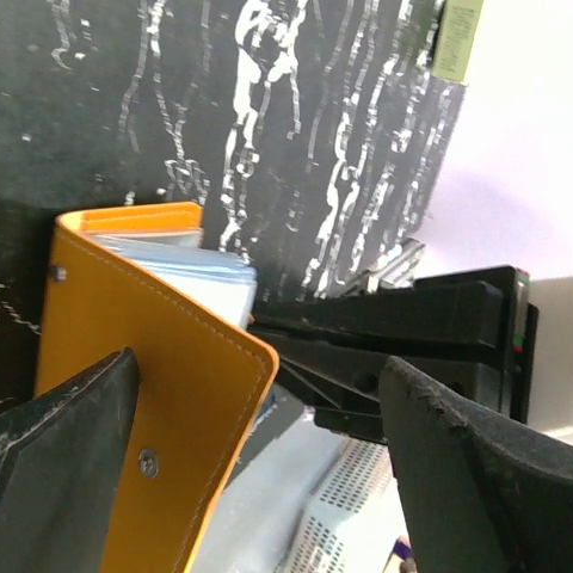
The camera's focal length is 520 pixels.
How far apart sideways are the gripper tips and the card holder located at x=114, y=310, and in what direction in cm?
4.1 to the left
What's the distance from my viewpoint to the card holder located at x=114, y=310 in cm? Digits only.
15.2
